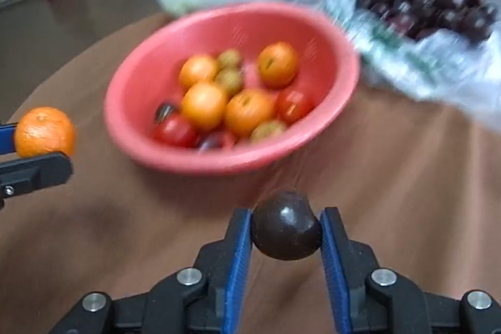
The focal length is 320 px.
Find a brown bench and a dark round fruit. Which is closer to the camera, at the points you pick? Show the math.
Brown bench: at (466, 218), depth ~ 18.5 cm
Dark round fruit: at (284, 225), depth ~ 10.9 cm
Compare the depths: 10.9 < 18.5
Answer: dark round fruit
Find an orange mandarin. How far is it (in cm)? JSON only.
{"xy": [44, 133], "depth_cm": 13.5}
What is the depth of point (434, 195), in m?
0.204
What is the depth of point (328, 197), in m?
0.215
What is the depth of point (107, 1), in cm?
183.1
